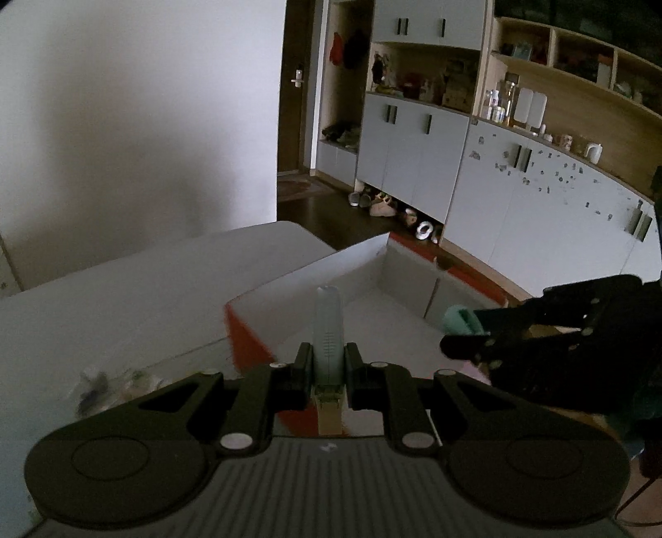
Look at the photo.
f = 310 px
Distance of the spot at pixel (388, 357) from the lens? Approx. 411 millimeters.
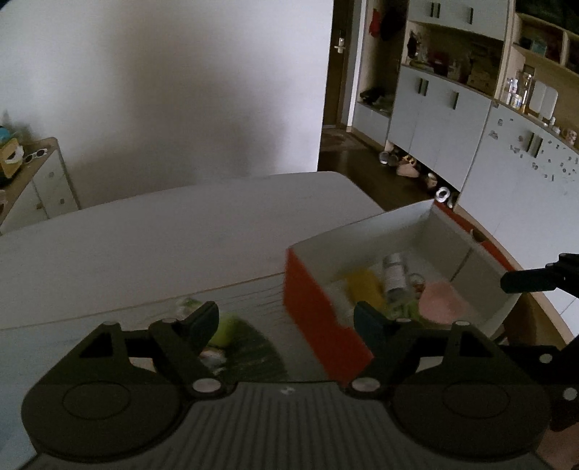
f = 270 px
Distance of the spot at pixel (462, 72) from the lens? Approx. 1613 millimeters.
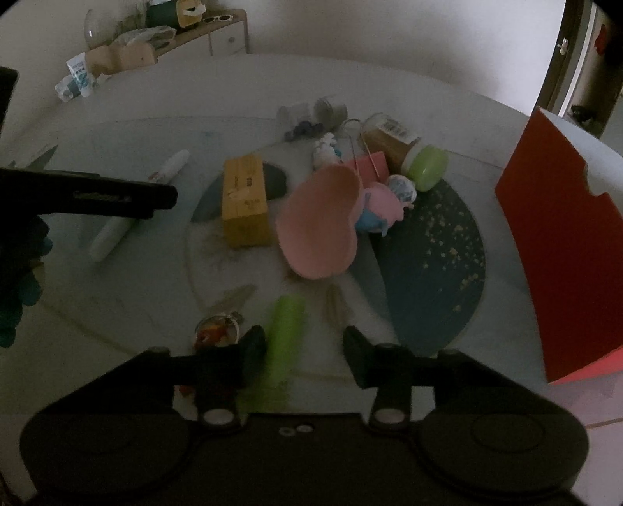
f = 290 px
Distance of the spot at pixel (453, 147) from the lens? Approx. 302 millimeters.
